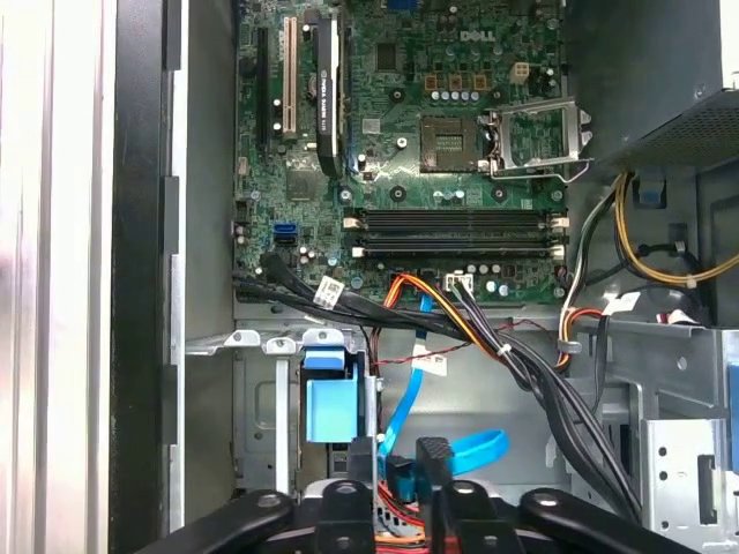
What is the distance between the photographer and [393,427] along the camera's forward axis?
279mm

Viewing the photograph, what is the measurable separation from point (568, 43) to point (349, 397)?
0.318 meters

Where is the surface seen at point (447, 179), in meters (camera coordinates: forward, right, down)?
(0.338, 0.060, -0.076)

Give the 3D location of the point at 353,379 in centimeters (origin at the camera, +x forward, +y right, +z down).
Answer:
(19.5, -0.5, 4.1)

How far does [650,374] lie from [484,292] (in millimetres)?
120

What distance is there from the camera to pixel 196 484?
0.822 feet

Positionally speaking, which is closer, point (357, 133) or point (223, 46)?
point (223, 46)

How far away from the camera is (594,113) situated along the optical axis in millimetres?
311

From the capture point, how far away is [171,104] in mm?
186

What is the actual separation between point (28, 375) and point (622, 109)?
0.459 m

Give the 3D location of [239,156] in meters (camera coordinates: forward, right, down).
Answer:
(0.336, -0.094, -0.093)

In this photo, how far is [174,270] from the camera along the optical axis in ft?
0.603

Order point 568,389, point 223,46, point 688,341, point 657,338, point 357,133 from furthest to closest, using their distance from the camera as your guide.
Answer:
point 357,133, point 223,46, point 568,389, point 657,338, point 688,341

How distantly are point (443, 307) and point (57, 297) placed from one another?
29.6 centimetres

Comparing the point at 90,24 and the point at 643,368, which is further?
the point at 90,24

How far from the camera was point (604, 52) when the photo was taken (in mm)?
296

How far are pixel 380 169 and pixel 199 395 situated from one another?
0.650ft

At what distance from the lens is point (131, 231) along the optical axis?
178 millimetres

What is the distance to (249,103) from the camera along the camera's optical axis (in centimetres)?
33.8

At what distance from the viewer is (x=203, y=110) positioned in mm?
256

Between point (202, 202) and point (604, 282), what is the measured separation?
289mm

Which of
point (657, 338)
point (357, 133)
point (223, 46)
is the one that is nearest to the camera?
point (657, 338)
